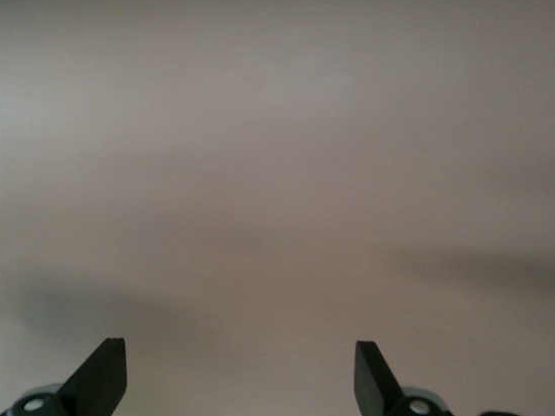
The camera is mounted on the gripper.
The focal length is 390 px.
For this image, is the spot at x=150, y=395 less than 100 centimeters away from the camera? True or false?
True.
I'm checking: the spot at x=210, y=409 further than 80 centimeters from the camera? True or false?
False.
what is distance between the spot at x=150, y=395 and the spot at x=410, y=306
45.6 centimeters.
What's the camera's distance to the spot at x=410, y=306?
41.3 centimeters.
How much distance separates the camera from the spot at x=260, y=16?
41.5 centimeters.
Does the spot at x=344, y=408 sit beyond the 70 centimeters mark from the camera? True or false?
False.
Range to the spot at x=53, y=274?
67.5 centimeters.
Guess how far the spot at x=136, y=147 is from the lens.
53.0 centimeters.
